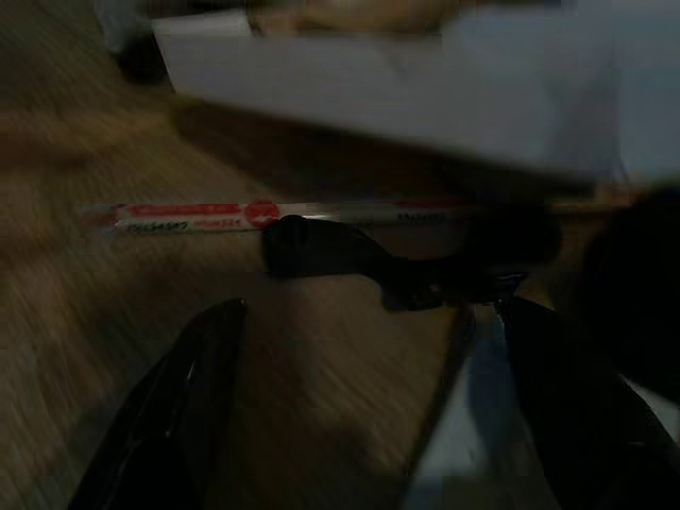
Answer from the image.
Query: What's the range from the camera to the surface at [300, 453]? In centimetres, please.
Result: about 9.7 centimetres
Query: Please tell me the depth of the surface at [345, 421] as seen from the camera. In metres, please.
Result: about 0.101 metres
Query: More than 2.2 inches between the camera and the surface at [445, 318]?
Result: yes
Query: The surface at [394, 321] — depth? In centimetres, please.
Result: about 11.3 centimetres
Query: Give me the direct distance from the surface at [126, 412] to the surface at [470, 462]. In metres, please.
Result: about 0.069 metres
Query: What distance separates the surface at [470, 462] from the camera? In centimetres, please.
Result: about 9.2 centimetres
